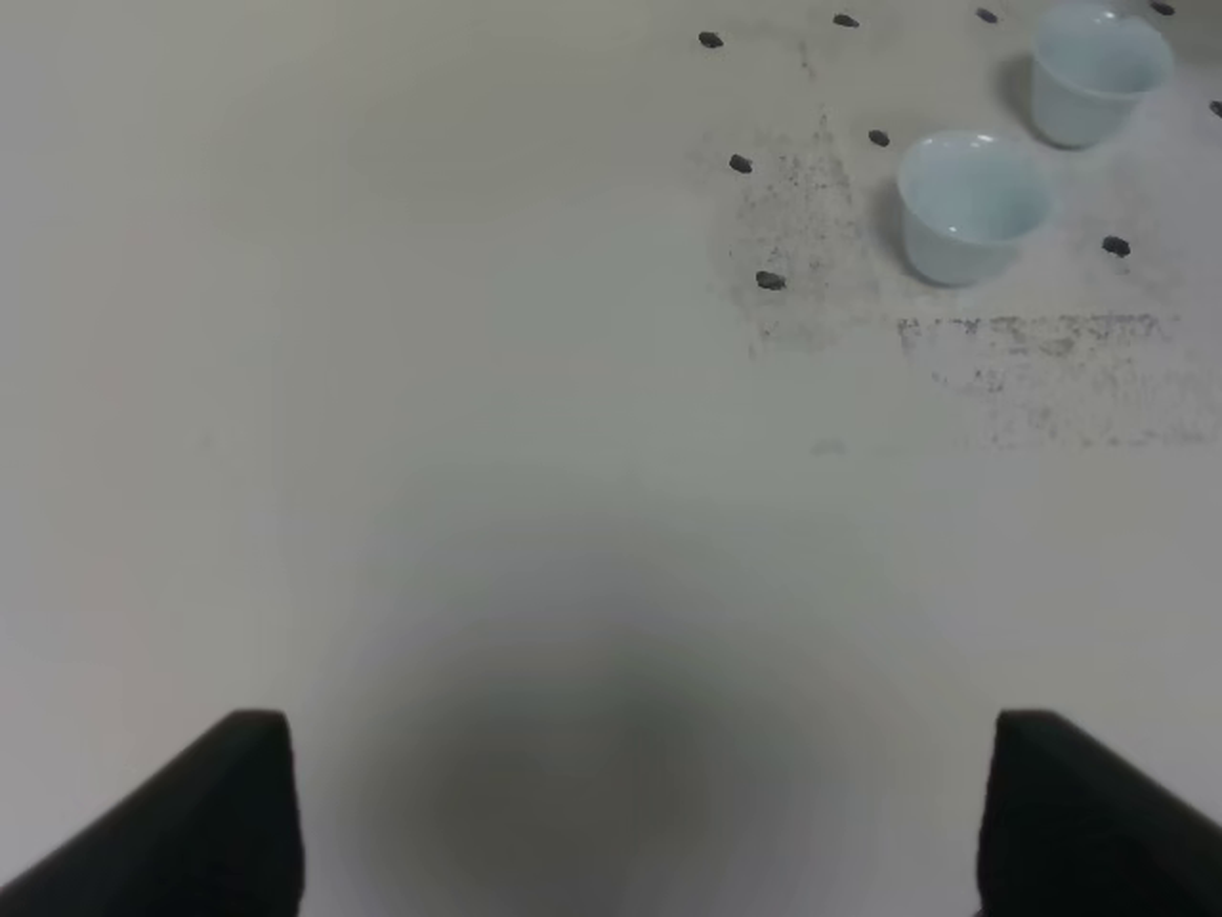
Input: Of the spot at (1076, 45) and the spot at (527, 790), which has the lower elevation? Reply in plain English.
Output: It's the spot at (527, 790).
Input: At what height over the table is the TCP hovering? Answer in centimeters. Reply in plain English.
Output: I'd estimate 19.5 centimeters.
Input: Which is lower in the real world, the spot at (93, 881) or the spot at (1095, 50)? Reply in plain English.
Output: The spot at (1095, 50) is lower.
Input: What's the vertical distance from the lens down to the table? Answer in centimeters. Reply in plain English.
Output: It's 31.4 centimeters up.
